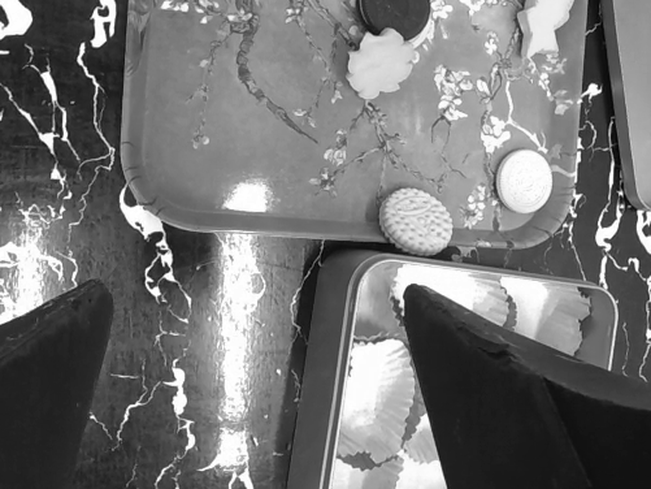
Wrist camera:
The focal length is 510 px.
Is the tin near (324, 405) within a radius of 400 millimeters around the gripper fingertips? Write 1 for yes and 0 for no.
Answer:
1
